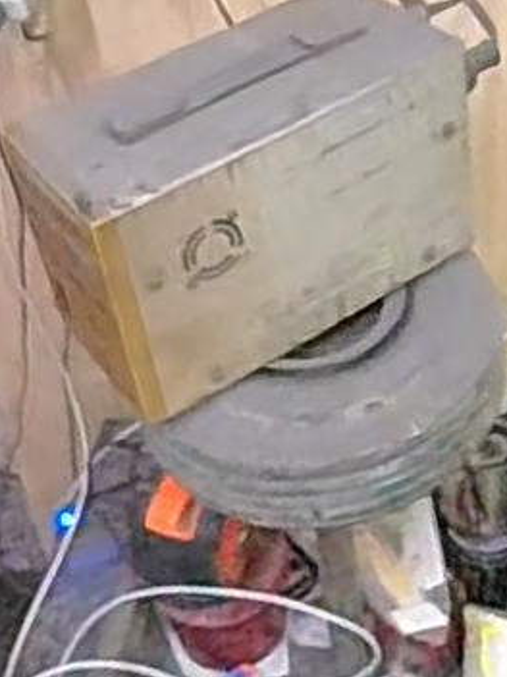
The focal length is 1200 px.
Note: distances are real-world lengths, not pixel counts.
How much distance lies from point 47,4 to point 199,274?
41.2 centimetres

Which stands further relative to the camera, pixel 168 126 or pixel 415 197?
pixel 415 197

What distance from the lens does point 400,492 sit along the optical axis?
728mm

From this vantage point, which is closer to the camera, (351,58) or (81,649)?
(351,58)

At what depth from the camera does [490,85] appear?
0.940 meters

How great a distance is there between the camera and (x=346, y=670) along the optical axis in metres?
1.047

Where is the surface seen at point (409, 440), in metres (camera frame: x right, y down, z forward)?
(0.092, 0.059, 0.716)

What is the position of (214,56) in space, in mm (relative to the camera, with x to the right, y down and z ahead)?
(-23, -168, 702)

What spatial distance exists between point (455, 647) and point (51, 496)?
1.797 ft

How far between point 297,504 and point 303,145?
8.53 inches

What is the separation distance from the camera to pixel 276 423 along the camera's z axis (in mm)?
726

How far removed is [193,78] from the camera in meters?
0.687

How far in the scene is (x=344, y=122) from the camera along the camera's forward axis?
2.171 ft

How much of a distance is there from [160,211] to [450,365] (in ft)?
0.668

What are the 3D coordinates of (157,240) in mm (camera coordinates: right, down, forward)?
(-51, -52, 636)

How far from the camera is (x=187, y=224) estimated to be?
0.644m

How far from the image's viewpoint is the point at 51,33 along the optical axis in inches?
38.84

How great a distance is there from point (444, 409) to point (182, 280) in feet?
0.576

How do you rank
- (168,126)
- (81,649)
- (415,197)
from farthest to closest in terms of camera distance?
1. (81,649)
2. (415,197)
3. (168,126)

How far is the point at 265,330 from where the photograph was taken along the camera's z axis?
72.0 cm

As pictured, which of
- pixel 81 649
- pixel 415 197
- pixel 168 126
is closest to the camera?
pixel 168 126

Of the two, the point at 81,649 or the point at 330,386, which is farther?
the point at 81,649

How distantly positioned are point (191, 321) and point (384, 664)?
1.507 ft
